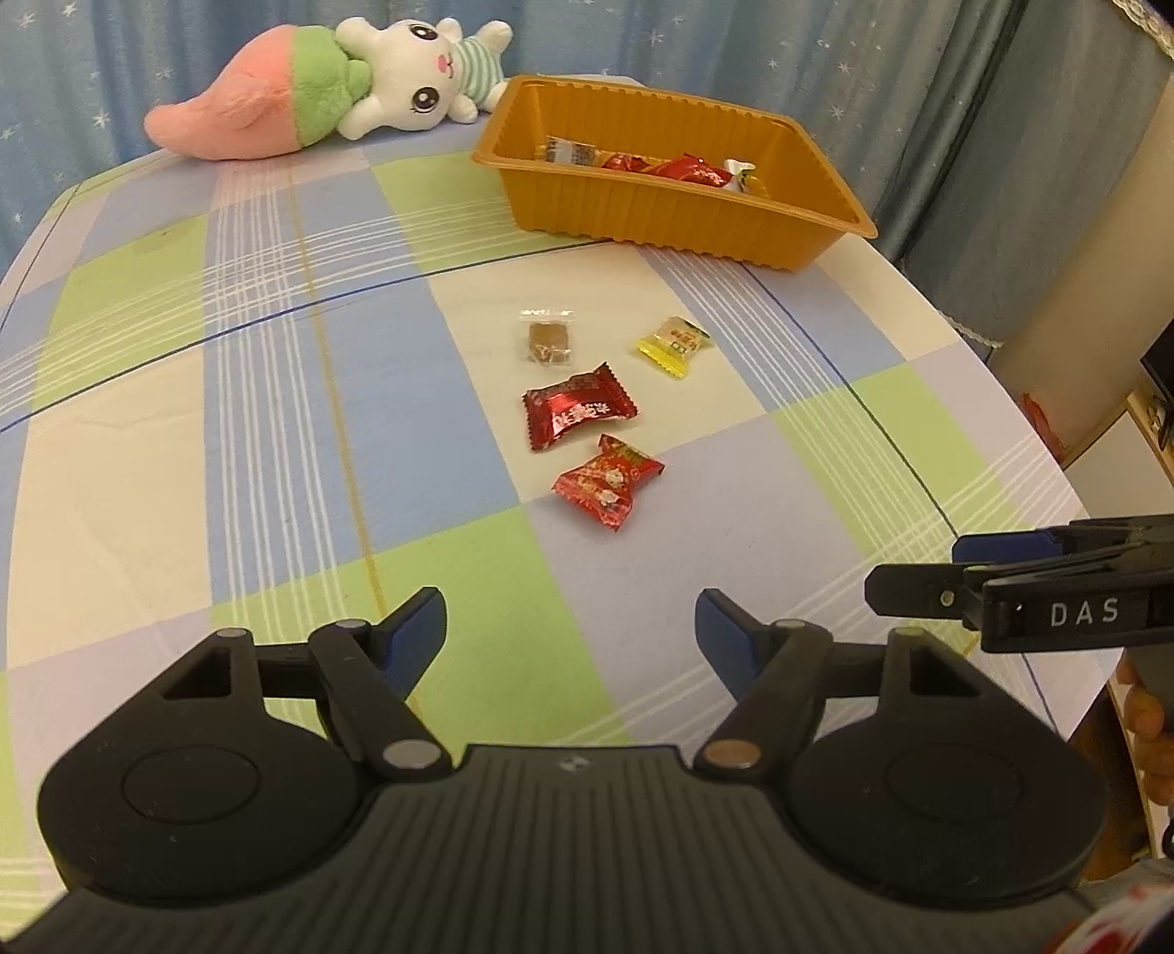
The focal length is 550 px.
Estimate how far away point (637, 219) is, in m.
0.34
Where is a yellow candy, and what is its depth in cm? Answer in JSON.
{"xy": [670, 346], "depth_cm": 29.8}
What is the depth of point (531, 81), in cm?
40.2
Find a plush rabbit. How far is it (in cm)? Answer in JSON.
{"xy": [430, 74], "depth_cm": 40.2}
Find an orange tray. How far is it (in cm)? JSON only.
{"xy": [784, 230], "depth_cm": 32.8}
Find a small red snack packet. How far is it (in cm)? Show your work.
Pixel: (593, 395)
Edge pixels: (528, 422), (622, 388)
Apparent size = √((622 − 528)² + (422 − 388)²) = 100 px
Real size ≈ 4.9 cm
Distance from the camera = focal length × real size ÷ apparent size = 550 × 4.9 ÷ 100 = 26.9 cm
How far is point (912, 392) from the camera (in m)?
0.32
